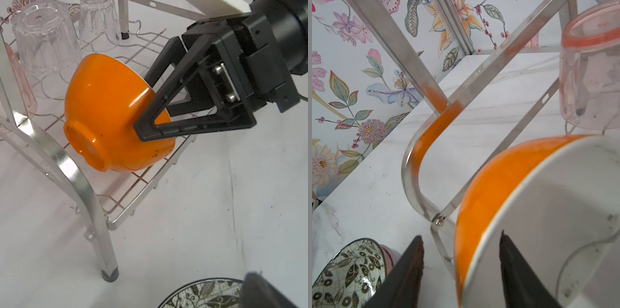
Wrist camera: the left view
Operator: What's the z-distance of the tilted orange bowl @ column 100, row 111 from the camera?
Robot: 260 mm
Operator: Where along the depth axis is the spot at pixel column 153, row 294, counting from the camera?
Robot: 308 mm
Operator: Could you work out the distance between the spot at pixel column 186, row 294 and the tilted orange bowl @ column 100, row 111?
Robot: 136 mm
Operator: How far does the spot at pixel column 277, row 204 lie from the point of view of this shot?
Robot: 366 mm
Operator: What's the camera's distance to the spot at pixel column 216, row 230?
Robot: 347 mm
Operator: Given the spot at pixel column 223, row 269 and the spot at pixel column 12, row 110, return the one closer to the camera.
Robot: The spot at pixel column 12, row 110
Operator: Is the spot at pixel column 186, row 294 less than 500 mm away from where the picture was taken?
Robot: Yes
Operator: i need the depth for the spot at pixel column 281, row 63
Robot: 224 mm
